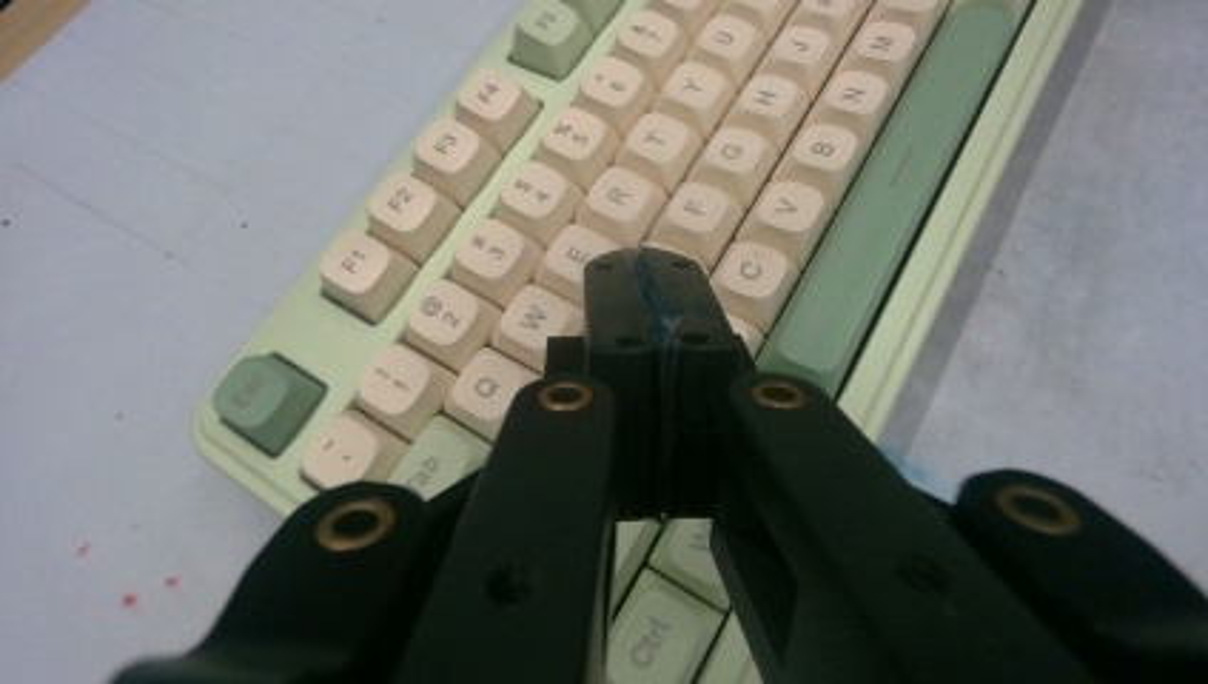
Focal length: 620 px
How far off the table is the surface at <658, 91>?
28 mm

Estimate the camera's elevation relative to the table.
153 mm

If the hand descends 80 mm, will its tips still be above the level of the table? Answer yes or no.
no

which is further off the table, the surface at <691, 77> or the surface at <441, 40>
the surface at <691, 77>

